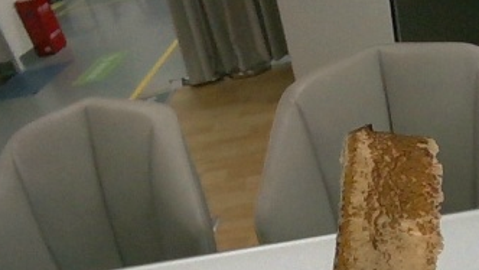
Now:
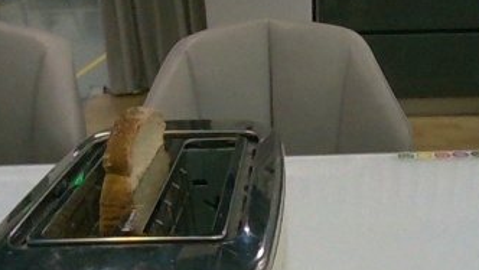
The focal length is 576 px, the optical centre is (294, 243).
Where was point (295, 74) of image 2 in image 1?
[417, 107]
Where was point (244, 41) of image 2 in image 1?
[357, 78]
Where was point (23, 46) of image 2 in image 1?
[131, 123]
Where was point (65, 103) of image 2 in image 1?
[182, 177]
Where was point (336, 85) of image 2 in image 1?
[466, 114]
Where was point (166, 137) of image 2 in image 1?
out of view
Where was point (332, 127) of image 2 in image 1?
[465, 159]
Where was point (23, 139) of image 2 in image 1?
[145, 215]
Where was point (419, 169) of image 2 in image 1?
out of view
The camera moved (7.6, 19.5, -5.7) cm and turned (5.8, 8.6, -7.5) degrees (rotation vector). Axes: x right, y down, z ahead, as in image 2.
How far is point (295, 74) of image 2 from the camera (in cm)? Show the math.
Match in image 1: (417, 107)
Lens distortion: small
Corrected for the turn = (417, 107) rotated by (-5.8, -8.6, 7.5) degrees = (340, 180)
Parallax in y = 180 - 74 = 106 px
Pixels from centre = 180 - 243 = -63 px
Depth = (focal length * move down - pixels from centre * move ahead) / parallax = (576 * 19.5 - (-63) * (-5.7)) / 106 = (11232 - 359.1) / 106 = 10872.9 / 106 = 102.6 cm
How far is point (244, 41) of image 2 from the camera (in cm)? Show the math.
Match in image 1: (357, 78)
Lens distortion: small
Corrected for the turn = (357, 78) rotated by (-5.8, -8.6, 7.5) degrees = (287, 144)
Parallax in y = 144 - 41 = 103 px
Pixels from centre = 144 - 243 = -99 px
Depth = (focal length * move down - pixels from centre * move ahead) / parallax = (576 * 19.5 - (-99) * (-5.7)) / 103 = (11232 - 564.3) / 103 = 10667.7 / 103 = 103.6 cm
